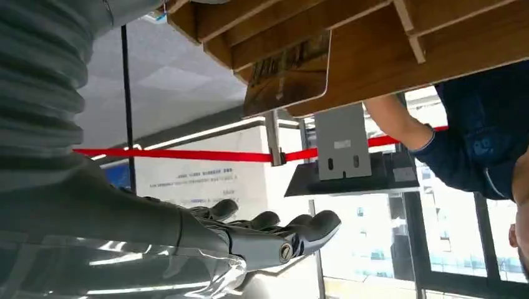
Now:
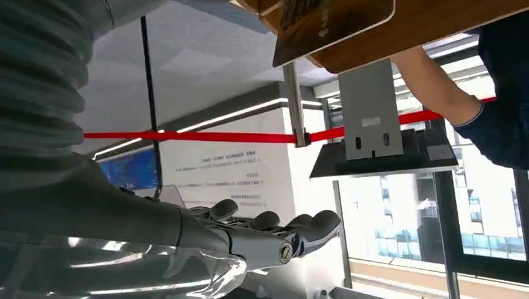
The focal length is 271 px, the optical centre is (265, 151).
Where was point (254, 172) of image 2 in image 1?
[230, 190]
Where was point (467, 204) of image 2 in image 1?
[436, 222]
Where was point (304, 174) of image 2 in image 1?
[279, 193]
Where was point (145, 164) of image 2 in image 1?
[117, 180]
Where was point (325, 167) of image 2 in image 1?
[299, 186]
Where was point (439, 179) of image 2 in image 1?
[409, 198]
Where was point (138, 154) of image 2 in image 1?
[109, 169]
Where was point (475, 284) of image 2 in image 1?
out of view
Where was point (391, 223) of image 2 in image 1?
[365, 241]
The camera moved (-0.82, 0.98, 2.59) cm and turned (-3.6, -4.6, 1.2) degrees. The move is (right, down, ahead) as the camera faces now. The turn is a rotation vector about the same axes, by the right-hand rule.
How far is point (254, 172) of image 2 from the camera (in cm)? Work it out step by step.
In image 1: (230, 190)
Lens distortion: small
Without the rotation = (230, 190) rotated by (3.6, 4.6, -1.2) degrees = (253, 173)
Shift in x = 253 − 254 = -1 px, too small to triangulate
Depth by eye ≈ 369.4 cm
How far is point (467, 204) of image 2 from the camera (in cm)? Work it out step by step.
In image 1: (436, 222)
Lens distortion: small
Without the rotation = (436, 222) rotated by (3.6, 4.6, -1.2) degrees = (467, 204)
Shift in x = 467 − 467 = 0 px, too small to triangulate
Depth by eye ≈ 296.4 cm
